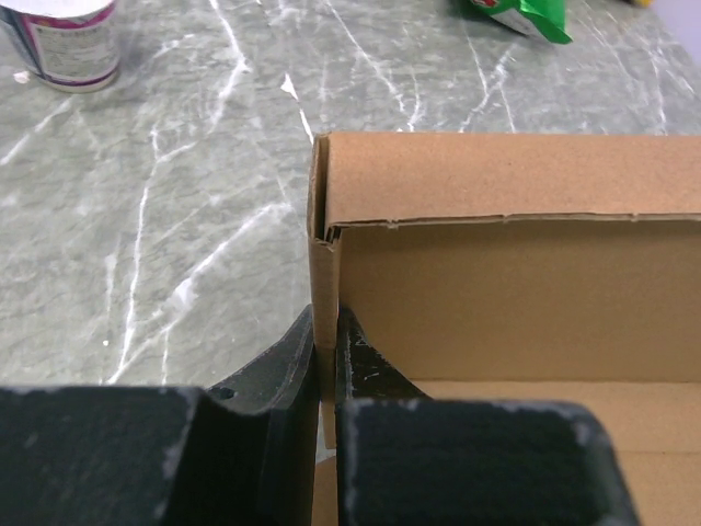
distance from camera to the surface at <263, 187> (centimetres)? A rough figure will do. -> 29 cm
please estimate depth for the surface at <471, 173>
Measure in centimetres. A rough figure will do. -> 8 cm
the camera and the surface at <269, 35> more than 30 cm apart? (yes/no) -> yes
